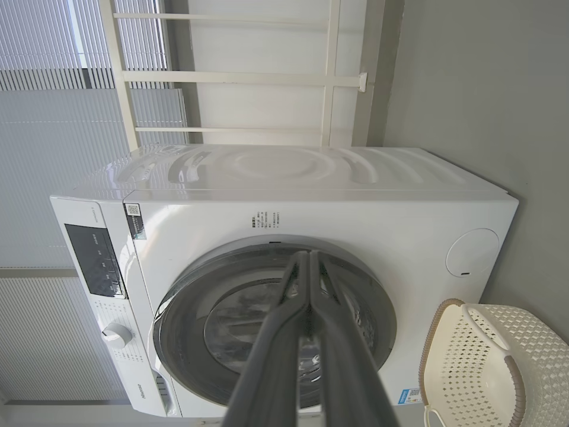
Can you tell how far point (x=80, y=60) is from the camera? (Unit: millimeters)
The depth is 1158 millimeters.

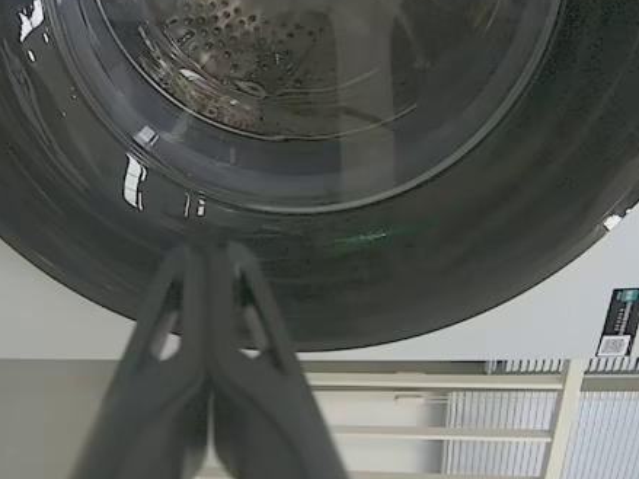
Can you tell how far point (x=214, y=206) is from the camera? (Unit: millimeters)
The depth is 455 millimeters.

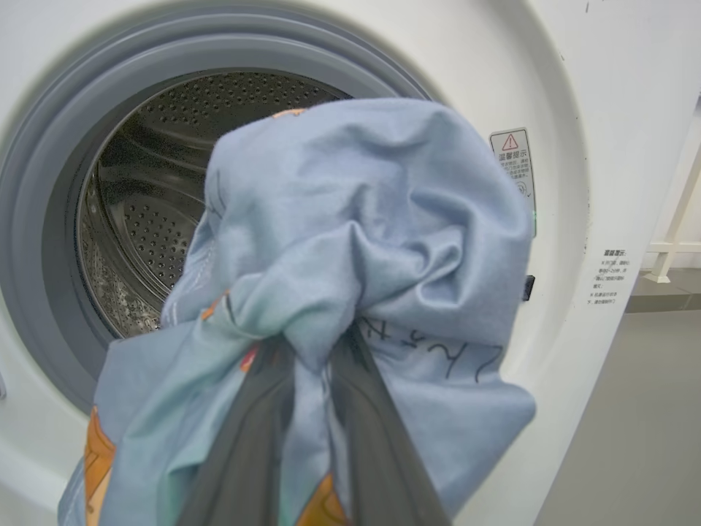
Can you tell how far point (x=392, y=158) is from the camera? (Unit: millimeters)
The depth is 88 millimeters.

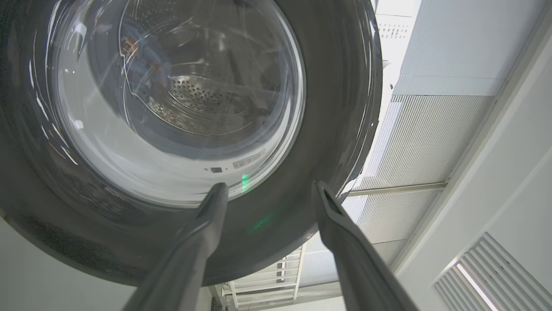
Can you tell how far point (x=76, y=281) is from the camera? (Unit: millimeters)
The depth is 594 millimeters.

